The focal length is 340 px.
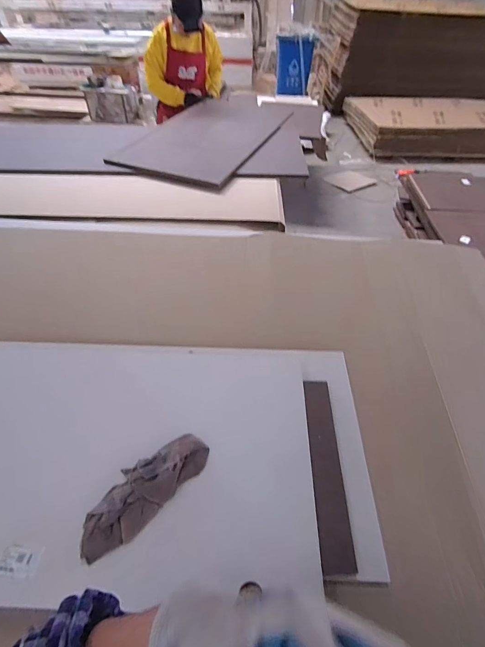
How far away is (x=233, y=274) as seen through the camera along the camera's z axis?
917mm

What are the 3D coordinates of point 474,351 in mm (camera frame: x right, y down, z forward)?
(532, 64, 779)

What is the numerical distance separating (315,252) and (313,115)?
2.11 metres

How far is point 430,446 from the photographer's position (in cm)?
66.5

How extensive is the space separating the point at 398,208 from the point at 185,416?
210.5 cm

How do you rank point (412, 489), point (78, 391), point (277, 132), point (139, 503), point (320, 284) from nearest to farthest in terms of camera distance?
point (139, 503)
point (412, 489)
point (78, 391)
point (320, 284)
point (277, 132)

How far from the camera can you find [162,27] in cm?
177.2

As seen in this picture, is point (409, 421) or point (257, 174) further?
point (257, 174)

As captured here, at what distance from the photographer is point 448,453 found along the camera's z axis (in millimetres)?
641

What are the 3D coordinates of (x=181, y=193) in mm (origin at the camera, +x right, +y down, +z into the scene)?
(-241, -515, 1354)

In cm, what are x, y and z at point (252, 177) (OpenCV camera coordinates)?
(3.9, -59.3, 138.5)

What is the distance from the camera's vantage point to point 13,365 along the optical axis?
0.64 metres

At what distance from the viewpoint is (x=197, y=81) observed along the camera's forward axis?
1.93m

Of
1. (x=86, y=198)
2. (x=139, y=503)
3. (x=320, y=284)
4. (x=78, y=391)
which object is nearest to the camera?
(x=139, y=503)

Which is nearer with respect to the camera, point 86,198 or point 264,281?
point 264,281

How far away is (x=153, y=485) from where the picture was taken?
1.731 ft

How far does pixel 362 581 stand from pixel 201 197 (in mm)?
1256

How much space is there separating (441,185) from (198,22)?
64.53 inches

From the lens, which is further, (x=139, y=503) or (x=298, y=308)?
(x=298, y=308)

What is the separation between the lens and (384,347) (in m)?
0.79

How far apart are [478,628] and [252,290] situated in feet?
2.43

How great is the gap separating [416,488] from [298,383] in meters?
0.28

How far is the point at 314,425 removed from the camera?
62.4cm
